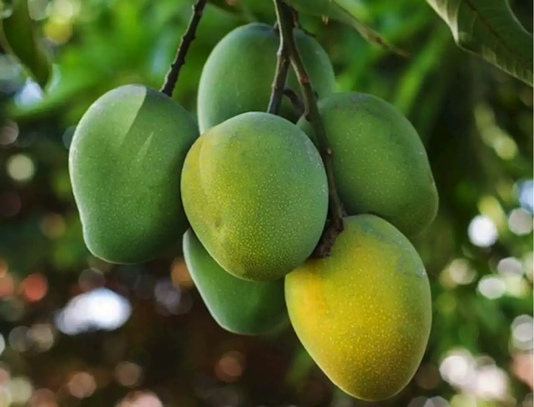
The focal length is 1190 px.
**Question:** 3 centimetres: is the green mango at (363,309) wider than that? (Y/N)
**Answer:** Y

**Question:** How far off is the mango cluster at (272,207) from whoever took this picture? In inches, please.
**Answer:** It's 27 inches away.

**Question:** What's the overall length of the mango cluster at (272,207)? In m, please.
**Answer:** Maybe 0.24 metres.

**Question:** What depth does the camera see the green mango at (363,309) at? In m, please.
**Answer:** The camera is 0.69 metres from the green mango at (363,309).

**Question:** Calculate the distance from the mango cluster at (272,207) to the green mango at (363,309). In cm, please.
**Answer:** Somewhere around 8 centimetres.

